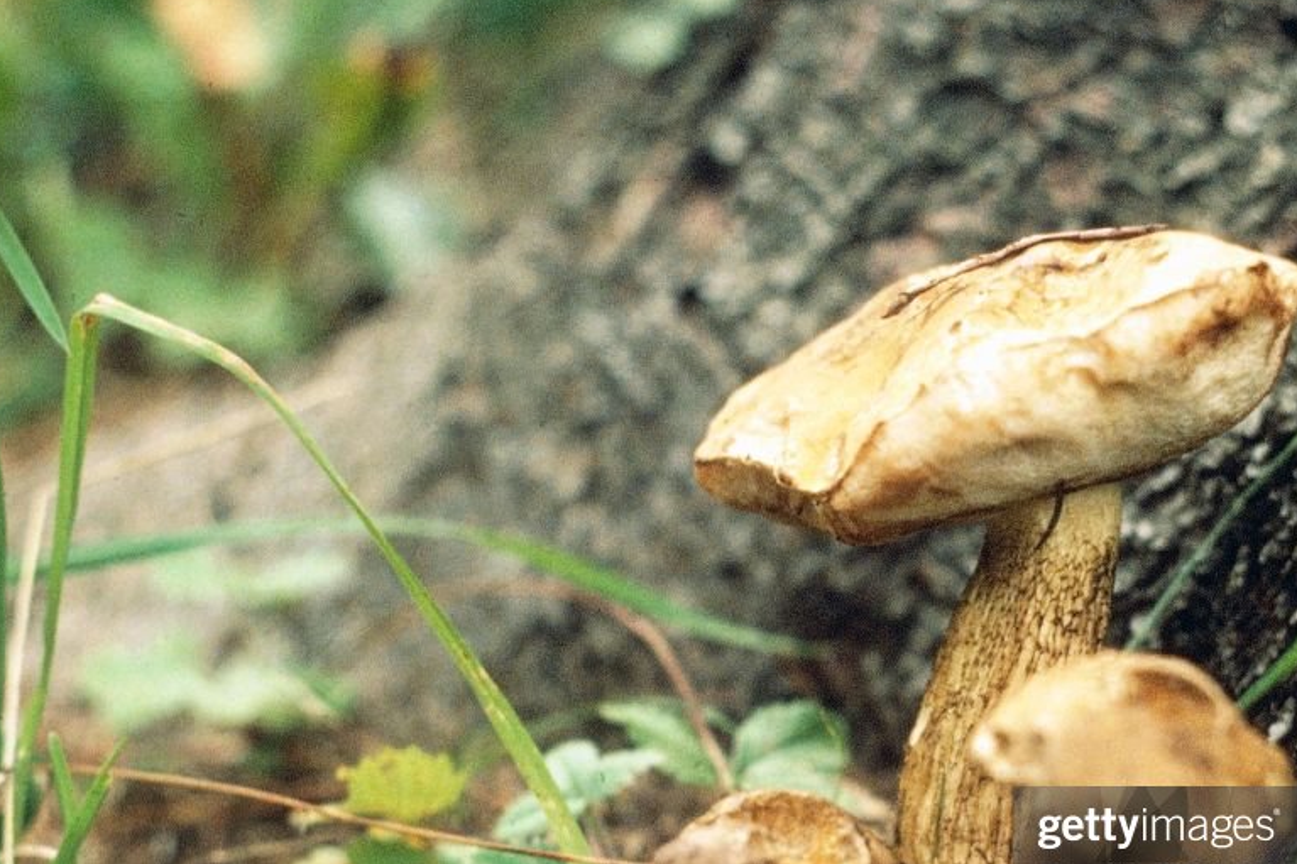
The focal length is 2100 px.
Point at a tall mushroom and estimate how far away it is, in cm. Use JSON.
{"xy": [1006, 457], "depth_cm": 29.0}
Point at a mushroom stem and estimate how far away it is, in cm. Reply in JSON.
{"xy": [974, 673], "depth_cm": 33.0}
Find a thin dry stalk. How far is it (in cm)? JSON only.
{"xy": [344, 815], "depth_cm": 35.0}
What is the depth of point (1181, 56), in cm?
45.1
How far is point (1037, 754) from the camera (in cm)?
25.3
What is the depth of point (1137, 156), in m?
0.45
